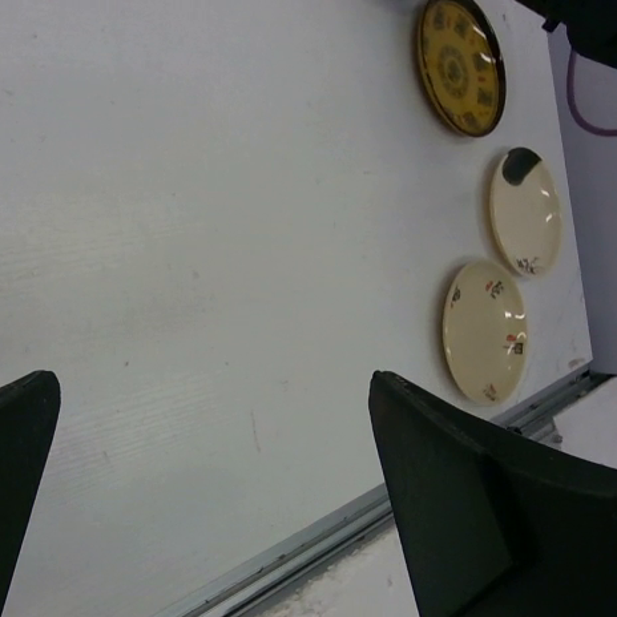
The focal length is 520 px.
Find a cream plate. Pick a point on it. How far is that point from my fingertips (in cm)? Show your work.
Where the fingertips would meet: pixel (211, 383), depth ~ 14.9 cm
Cream plate: pixel (484, 325), depth ~ 53.6 cm
Ahead = object depth - fingertip depth = 53.6 - 14.9 = 38.7 cm
Right of the fingertips ~ 26.7 cm
Down from the fingertips ~ -1.7 cm
Distance = sqrt(ahead**2 + right**2 + down**2) = sqrt(38.7**2 + 26.7**2 + (-1.7)**2) = 47.0 cm
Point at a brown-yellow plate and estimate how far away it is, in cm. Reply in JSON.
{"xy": [460, 63], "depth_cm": 52.5}
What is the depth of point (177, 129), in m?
0.35
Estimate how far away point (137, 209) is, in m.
0.33
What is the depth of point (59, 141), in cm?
30.4
